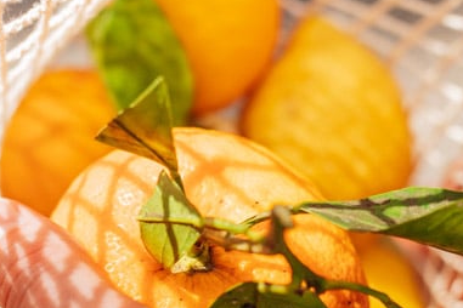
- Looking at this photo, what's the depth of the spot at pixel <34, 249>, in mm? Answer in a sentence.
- From the lens, the spot at pixel <34, 249> is about 339mm away.
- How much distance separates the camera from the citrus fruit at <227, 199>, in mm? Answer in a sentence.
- The estimated depth of the citrus fruit at <227, 199> from the camera is 354mm.
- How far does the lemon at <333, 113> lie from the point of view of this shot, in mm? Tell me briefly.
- The camera depth at the lemon at <333, 113> is 469mm.
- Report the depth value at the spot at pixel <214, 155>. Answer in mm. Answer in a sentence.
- Seen from the camera, the spot at pixel <214, 155> lies at a depth of 367mm.
